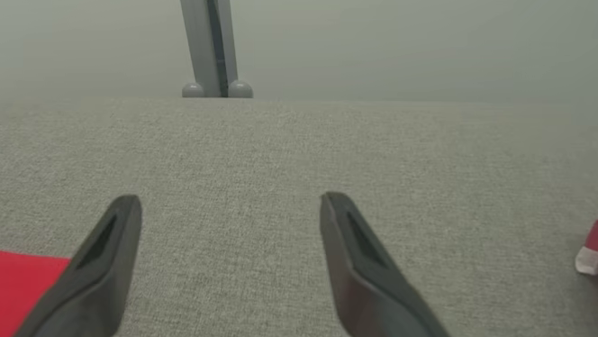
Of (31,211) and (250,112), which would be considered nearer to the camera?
(31,211)

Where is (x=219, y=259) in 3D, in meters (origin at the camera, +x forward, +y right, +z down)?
(0.234, -0.043, 0.049)

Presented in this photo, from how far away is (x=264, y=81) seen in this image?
699 millimetres

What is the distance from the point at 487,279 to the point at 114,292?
0.650ft

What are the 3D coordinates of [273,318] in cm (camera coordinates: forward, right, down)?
(20.7, -1.3, 7.0)

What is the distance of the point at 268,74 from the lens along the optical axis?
0.690 metres

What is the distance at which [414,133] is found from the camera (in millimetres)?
347

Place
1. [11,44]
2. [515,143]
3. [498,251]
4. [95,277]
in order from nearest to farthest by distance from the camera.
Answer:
[95,277] < [498,251] < [515,143] < [11,44]

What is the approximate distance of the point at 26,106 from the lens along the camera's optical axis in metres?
0.417

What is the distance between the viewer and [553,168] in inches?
12.23

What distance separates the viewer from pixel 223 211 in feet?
0.871

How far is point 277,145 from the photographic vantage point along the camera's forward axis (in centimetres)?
33.0

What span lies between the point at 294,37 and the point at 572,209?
458mm

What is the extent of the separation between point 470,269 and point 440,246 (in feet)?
0.060

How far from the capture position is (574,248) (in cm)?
25.1

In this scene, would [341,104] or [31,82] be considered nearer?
[341,104]

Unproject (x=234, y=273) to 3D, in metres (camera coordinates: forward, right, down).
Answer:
(0.227, -0.034, 0.054)

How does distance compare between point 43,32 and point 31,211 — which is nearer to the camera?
point 31,211

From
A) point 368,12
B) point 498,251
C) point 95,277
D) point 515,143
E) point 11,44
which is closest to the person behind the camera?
point 95,277

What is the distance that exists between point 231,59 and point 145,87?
160mm

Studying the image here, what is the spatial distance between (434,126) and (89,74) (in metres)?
0.591

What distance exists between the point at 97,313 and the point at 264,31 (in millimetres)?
617

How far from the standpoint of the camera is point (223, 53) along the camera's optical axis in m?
0.681
